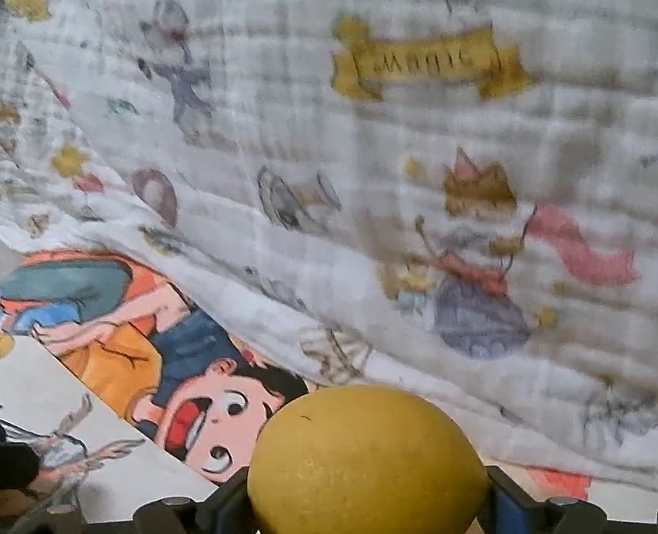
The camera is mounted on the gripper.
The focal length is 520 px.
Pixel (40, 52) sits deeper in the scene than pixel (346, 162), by eleven centimetres.
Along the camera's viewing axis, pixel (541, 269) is eighteen centimetres out.
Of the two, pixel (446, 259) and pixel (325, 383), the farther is pixel (325, 383).
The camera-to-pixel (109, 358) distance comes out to twenty-six centimetres.
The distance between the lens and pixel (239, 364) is twenty-five centimetres.
